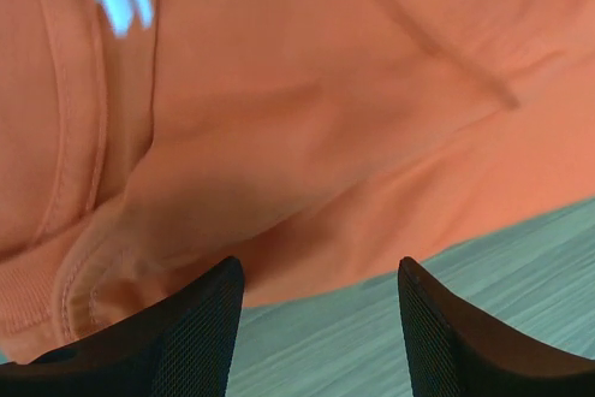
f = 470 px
1. Figure out whether the orange cloth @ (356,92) lies left or right of the hand.
A: right
B: left
A
2. How far in front of the tool tip does the orange cloth sit along the approach axis, ignoring sideways offset?
A: 3 inches
B: 2 inches
B
